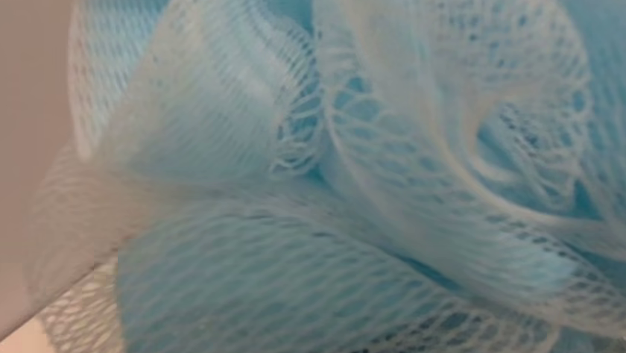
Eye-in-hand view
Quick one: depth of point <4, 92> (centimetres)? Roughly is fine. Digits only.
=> 23
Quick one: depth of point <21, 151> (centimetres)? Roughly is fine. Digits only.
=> 26
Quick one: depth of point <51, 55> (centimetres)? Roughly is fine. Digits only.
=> 24
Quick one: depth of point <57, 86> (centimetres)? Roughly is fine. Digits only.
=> 25
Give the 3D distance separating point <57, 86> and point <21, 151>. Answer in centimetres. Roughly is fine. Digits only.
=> 4
